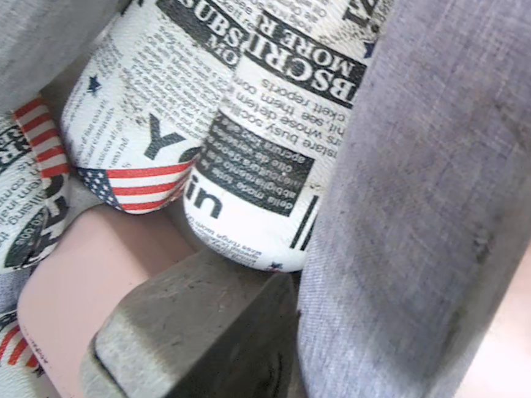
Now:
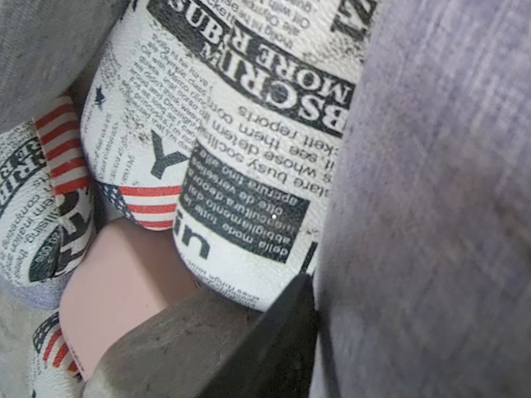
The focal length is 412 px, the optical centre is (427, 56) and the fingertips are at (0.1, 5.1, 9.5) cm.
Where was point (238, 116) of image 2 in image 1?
[261, 87]
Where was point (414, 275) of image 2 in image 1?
[435, 163]
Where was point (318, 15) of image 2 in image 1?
[333, 7]
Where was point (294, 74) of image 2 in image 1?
[311, 53]
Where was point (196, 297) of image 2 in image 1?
[193, 260]
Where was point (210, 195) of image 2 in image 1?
[228, 157]
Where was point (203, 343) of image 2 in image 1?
[204, 295]
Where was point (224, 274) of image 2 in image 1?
[232, 231]
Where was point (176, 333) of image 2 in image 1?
[180, 286]
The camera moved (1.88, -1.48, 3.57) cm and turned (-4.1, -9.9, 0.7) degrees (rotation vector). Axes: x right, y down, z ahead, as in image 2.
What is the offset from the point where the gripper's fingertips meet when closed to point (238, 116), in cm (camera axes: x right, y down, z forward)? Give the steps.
In image 1: (261, 87)
Lens distortion: small
Without the rotation = (261, 87) rotated by (4.1, 9.9, -0.7) degrees = (340, 58)
Shift in x = 340 - 238 = 102 px
Pixels from centre = 340 - 427 = -87 px
Depth = (focal length · move right - pixels from centre · move ahead) / shift = (412 · 1.88 - (-87) · 3.57) / 102 = (774.56 - (-310.59)) / 102 = 1085.15 / 102 = 10.6 cm
Right of the camera ≈ -4.9 cm
Down from the camera ≈ 1.4 cm
From the fingertips = (right, down, depth) - fingertips = (-4.9, 1.4, 10.6) - (0.1, 5.1, 9.5) = (-5.0, -3.7, 1.1) cm
Between the fingers? no
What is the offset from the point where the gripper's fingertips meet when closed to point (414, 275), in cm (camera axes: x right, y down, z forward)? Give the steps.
In image 1: (435, 163)
Lens distortion: small
Without the rotation = (435, 163) rotated by (4.1, 9.9, -0.7) degrees = (508, 133)
Shift in y = 133 - 275 = -142 px
Pixels from centre = 133 - 56 = 77 px
Depth = (focal length · move down - pixels from centre · move ahead) / shift = (412 · (-1.48) - 77 · 3.57) / (-142) = (-609.76 - 274.89) / (-142) = -884.65 / (-142) = 6.2 cm
Right of the camera ≈ -0.2 cm
Down from the camera ≈ 3.1 cm
From the fingertips = (right, down, depth) - fingertips = (-0.2, 3.1, 6.2) - (0.1, 5.1, 9.5) = (-0.3, -2.0, -3.3) cm
Between the fingers? no
